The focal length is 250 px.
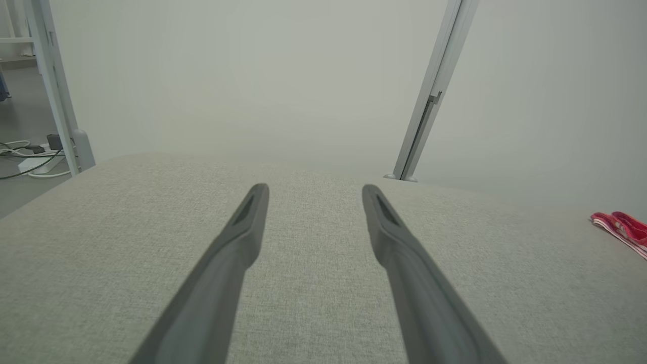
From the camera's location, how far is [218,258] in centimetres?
6.9

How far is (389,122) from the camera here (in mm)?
710

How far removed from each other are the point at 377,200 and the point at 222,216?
0.25m

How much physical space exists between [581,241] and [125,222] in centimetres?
61.8

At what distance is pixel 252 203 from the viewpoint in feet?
0.30

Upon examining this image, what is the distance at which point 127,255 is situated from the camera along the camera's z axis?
0.760 ft

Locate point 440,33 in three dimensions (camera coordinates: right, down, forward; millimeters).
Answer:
(287, -347, 603)

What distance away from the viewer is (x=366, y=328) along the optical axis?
0.663 feet

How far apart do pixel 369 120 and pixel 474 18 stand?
34.5 centimetres

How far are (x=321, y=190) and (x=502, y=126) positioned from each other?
63.0 cm

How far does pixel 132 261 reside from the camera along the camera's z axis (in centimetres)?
22.6

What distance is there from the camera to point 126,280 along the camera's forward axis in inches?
8.21

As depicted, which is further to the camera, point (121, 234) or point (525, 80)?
point (525, 80)

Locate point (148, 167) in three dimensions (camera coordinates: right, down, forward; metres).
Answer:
(-0.280, -0.011, 0.396)

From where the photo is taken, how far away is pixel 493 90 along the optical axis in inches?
26.06

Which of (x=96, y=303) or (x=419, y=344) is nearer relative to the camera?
(x=419, y=344)

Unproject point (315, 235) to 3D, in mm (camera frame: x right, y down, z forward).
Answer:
(-9, 71, 286)

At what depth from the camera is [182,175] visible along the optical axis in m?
0.38

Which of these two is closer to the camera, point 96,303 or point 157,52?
point 96,303

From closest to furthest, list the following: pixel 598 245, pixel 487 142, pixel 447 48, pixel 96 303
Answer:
pixel 96 303, pixel 598 245, pixel 447 48, pixel 487 142

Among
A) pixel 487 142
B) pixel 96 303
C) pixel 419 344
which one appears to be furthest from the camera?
pixel 487 142

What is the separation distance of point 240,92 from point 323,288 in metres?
0.61

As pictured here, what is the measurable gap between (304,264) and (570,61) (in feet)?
2.80
